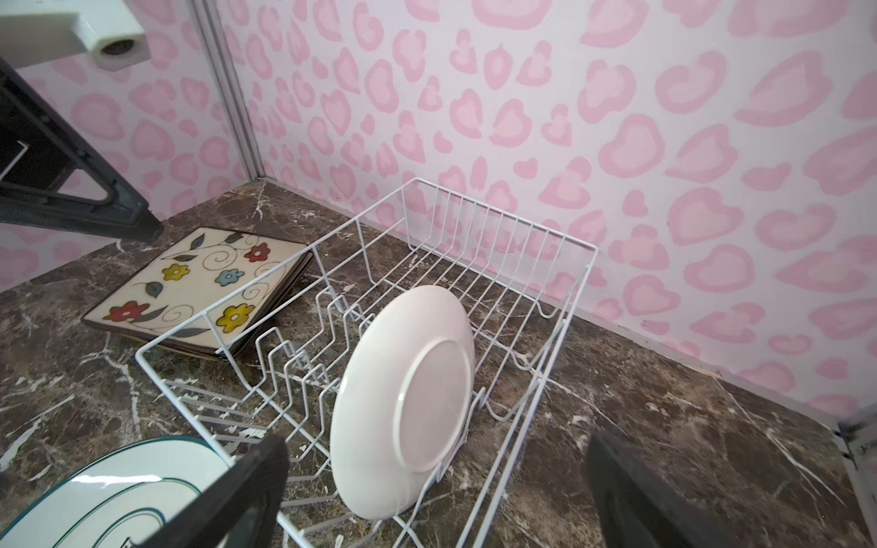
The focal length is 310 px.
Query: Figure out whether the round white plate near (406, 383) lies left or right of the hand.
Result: Confirmed: left.
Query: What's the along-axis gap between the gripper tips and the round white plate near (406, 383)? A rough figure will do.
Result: The round white plate near (406, 383): 12 centimeters.
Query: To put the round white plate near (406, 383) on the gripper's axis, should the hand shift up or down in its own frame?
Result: Move the gripper down.
